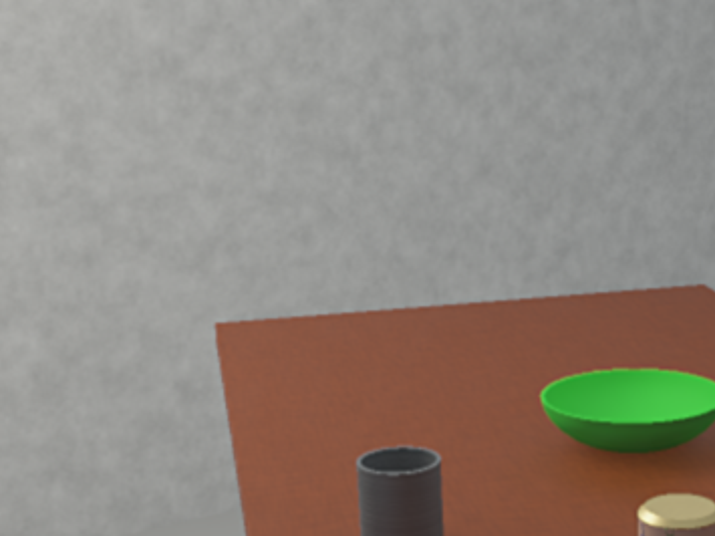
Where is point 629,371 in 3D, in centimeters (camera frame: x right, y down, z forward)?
(27.5, 10.5, 165.0)

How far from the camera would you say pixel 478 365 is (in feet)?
6.14

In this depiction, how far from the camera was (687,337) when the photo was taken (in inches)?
76.52

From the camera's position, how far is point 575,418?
151.0 cm

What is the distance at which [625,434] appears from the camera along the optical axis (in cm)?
149.1

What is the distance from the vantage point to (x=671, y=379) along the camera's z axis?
5.362 feet

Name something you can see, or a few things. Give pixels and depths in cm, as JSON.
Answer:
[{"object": "bowl", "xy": [633, 404], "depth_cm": 163.9}]

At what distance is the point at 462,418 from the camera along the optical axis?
1.68 meters

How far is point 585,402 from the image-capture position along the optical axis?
5.364ft

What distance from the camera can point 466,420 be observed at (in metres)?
1.67
